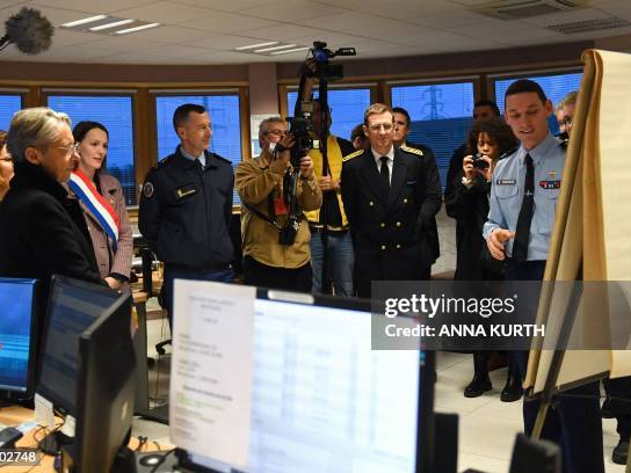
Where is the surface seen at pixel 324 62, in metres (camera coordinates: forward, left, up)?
(4.03, -0.05, 0.95)

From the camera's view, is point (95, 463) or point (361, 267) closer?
point (95, 463)

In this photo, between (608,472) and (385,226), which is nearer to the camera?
(608,472)

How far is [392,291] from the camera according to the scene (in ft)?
13.7

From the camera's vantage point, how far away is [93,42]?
692 centimetres

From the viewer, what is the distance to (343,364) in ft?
3.78

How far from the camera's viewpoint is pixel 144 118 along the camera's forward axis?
28.3 ft

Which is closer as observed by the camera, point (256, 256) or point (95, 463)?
point (95, 463)

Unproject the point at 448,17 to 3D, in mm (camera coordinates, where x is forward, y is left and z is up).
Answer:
(6783, -1211, 1994)

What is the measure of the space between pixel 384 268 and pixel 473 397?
0.89 m

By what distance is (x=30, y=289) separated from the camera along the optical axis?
2.00 m

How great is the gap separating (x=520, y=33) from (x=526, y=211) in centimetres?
558

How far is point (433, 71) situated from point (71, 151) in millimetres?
7086

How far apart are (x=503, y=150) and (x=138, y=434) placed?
2.44 metres

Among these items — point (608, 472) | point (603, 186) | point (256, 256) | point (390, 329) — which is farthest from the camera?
point (256, 256)

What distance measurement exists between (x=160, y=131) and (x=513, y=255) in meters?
6.68

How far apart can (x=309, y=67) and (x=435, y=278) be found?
7.74ft

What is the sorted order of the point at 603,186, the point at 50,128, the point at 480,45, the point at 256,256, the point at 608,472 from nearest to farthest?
1. the point at 603,186
2. the point at 50,128
3. the point at 608,472
4. the point at 256,256
5. the point at 480,45

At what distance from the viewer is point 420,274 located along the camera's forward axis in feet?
13.8

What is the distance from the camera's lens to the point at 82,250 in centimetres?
230

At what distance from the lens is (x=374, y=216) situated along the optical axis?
13.5 feet

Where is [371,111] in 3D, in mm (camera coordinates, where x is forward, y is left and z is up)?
(4129, -312, 693)

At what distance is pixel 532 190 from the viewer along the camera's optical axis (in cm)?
270
